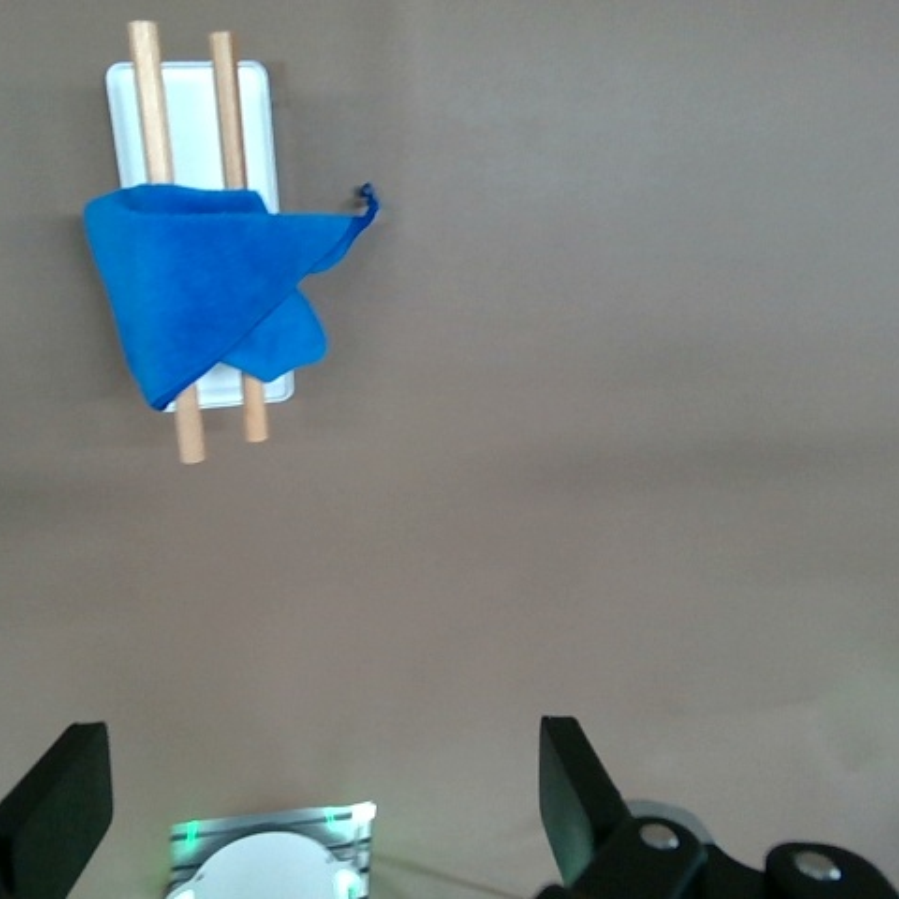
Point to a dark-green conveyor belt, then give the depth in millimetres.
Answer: Not visible
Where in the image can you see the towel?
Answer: x=208, y=293
